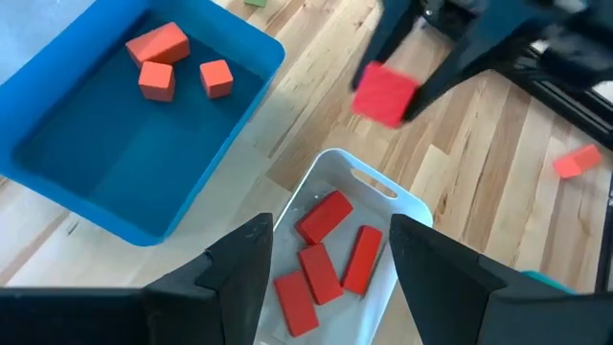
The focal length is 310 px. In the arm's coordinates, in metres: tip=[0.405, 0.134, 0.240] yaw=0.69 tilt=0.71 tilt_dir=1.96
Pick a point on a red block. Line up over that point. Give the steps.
Red block: pixel (358, 271)
Going straight down, the gripper lands at: (263, 264)
Error right in the picture ~ 0.104 m
Error up in the picture ~ -0.007 m
Picture right, in the arm's axes = (cos(yaw), sin(yaw)) = (cos(0.69), sin(0.69)) = (0.771, 0.637)
Picture up, in the arm's axes = (-sin(yaw), cos(yaw)) = (-0.637, 0.771)
Move = error right * picture right + error up * picture up = 0.104 * (0.771, 0.637) + (-0.007) * (-0.637, 0.771) = (0.085, 0.061) m
Target = tip + move = (0.405, 0.134) + (0.085, 0.061) = (0.490, 0.195) m
Distance to move = sqrt(0.085**2 + 0.061**2) = 0.105 m
Lined up already (within 0.02 m)? 0.105 >= 0.02, so no
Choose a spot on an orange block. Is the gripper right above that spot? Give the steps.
Orange block: pixel (160, 46)
Going straight down, the gripper lands at: (263, 264)
Error right in the picture ~ -0.130 m
Error up in the picture ~ 0.230 m
Picture right, in the arm's axes = (cos(yaw), sin(yaw)) = (cos(0.69), sin(0.69)) = (0.771, 0.637)
Picture up, in the arm's axes = (-sin(yaw), cos(yaw)) = (-0.637, 0.771)
Move = error right * picture right + error up * picture up = -0.130 * (0.771, 0.637) + 0.230 * (-0.637, 0.771) = (-0.247, 0.095) m
Target = tip + move = (0.405, 0.134) + (-0.247, 0.095) = (0.158, 0.229) m
Distance to move = sqrt((-0.247)**2 + 0.095**2) = 0.265 m
Lined up (within 0.02 m)? 0.265 >= 0.02, so no
